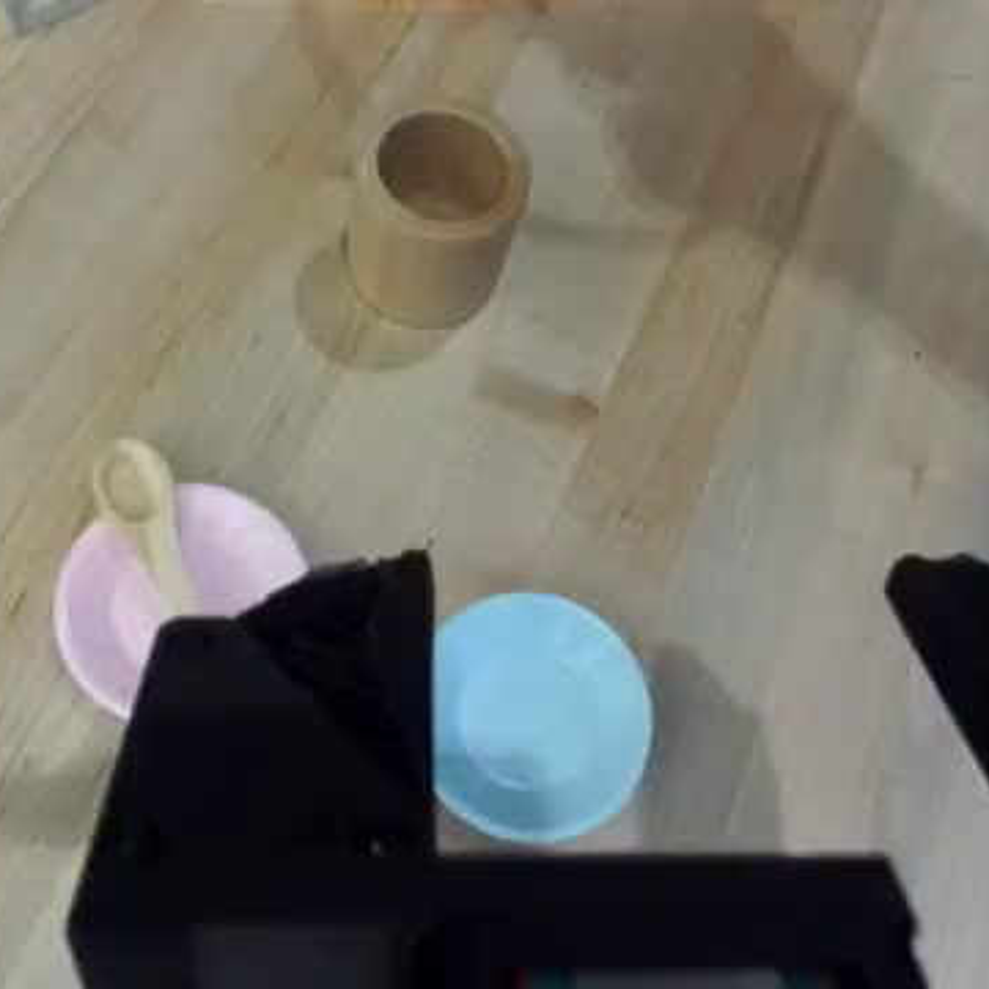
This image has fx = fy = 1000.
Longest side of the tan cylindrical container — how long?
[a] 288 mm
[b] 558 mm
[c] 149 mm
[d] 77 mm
[d] 77 mm
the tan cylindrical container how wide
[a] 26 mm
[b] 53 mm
[b] 53 mm
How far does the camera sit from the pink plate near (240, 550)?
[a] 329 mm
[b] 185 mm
[a] 329 mm
